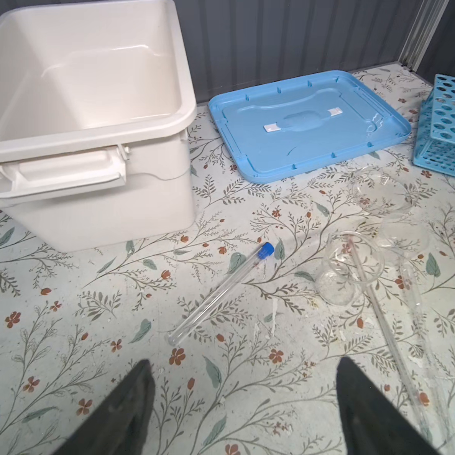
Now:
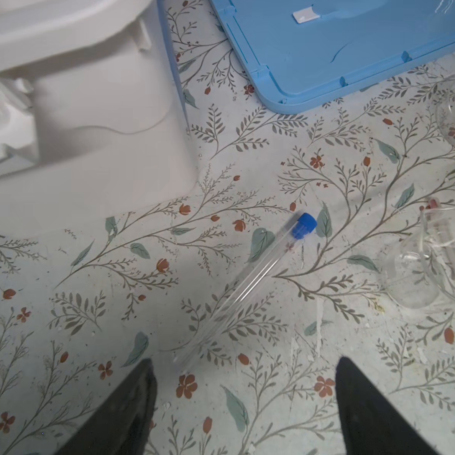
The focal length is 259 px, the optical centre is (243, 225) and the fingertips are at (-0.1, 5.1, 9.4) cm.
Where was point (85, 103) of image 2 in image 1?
[148, 161]
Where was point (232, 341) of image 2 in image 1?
[212, 325]
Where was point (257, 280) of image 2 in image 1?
[233, 285]
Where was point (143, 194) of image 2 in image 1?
[158, 225]
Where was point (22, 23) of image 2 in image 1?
[141, 126]
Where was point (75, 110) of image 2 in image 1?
[142, 164]
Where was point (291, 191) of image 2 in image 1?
[258, 230]
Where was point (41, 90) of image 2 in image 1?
[132, 152]
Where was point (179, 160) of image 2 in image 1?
[186, 203]
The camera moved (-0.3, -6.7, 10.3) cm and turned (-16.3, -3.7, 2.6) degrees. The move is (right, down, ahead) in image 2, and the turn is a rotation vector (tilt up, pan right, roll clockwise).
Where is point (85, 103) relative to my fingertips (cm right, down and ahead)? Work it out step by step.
Same point in image 1: (148, 161)
Lens distortion: small
With the camera's turn undone = (148, 161) rotated by (16.3, 3.7, -2.6) degrees = (152, 82)
Parallax in x = 152 - 85 = 67 px
Pixels from centre = 152 - 243 = -91 px
Depth = (focal length * move right - pixels from centre * move ahead) / parallax = (259 * (-0.3) - (-91) * 10.3) / 67 = (-77.7 - (-937.3)) / 67 = 859.6 / 67 = 12.8 cm
Right of the camera ≈ -7.9 cm
Down from the camera ≈ -5.7 cm
From the fingertips = (right, down, depth) - fingertips = (-7.9, -5.7, 12.8) - (-0.1, 5.1, 9.4) = (-7.8, -10.8, 3.4) cm
Between the fingers? no
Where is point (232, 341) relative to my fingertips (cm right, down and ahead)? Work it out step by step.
Same point in image 1: (212, 325)
Lens distortion: small
With the camera's turn undone = (212, 325) rotated by (16.3, 3.7, -2.6) degrees = (233, 247)
Parallax in y = 247 - 341 = -94 px
Pixels from centre = 247 - 225 = 22 px
Depth = (focal length * move down - pixels from centre * move ahead) / parallax = (259 * (-6.7) - 22 * 10.3) / (-94) = (-1735.3 - 226.6) / (-94) = -1961.9 / (-94) = 20.9 cm
Right of the camera ≈ -0.9 cm
Down from the camera ≈ 8.8 cm
From the fingertips = (right, down, depth) - fingertips = (-0.9, 8.8, 20.9) - (-0.1, 5.1, 9.4) = (-0.8, 3.7, 11.5) cm
Between the fingers? no
